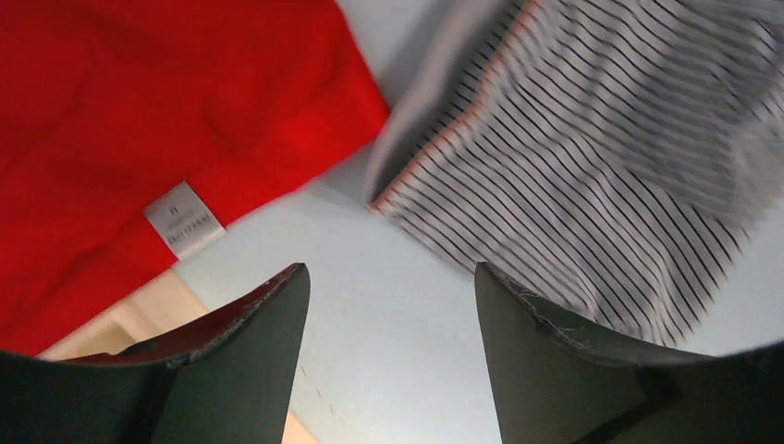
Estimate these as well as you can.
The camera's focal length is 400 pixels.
Input: Hit the small grey label @ (183, 221) from its right side, as seen in the image: would it move toward the picture's middle?
A: yes
B: no
Output: B
Input: If the centre marker had to be moved to sit on the small grey label @ (183, 221), should the marker go right or left?
A: left
B: right
Output: A
